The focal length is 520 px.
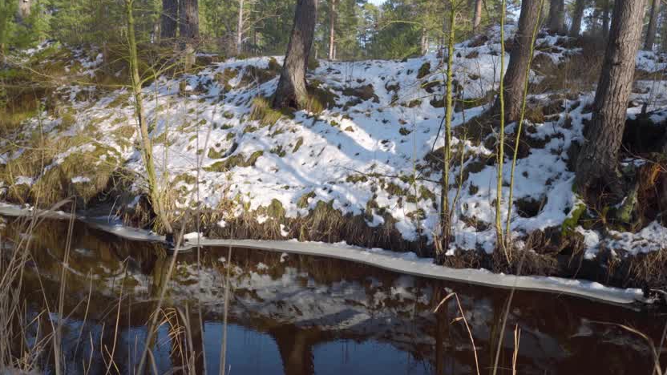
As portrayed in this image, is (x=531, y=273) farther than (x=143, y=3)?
No

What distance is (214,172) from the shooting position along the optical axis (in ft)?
35.0

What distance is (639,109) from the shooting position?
8594 mm

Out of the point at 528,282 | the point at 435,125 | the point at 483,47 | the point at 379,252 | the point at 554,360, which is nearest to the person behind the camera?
the point at 554,360

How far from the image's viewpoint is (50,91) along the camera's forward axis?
14.4m

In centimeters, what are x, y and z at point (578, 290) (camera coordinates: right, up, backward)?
(333, -141, -694)

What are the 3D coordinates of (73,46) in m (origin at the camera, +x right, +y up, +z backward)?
(-8.00, 4.33, -16.34)

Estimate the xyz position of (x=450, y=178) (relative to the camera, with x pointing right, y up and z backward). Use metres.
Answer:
(2.03, 0.15, -9.03)

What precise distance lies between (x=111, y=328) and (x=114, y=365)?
5.25 feet

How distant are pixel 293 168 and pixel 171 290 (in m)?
4.16

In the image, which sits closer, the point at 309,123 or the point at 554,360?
the point at 554,360

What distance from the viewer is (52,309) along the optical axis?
19.9 ft

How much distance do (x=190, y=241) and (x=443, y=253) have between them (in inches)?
171

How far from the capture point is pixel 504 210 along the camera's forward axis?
8.18m

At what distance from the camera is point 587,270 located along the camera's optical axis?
23.6ft

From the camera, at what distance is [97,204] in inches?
437

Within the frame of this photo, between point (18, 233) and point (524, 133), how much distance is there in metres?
8.53

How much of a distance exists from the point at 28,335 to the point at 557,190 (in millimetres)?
7309

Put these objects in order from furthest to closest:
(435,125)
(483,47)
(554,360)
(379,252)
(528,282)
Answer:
(483,47) > (435,125) > (379,252) > (528,282) > (554,360)

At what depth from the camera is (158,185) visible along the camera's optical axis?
9.20m

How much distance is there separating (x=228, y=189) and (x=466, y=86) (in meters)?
5.45

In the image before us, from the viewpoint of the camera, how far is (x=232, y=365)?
5.07 meters

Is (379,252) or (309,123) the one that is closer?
(379,252)
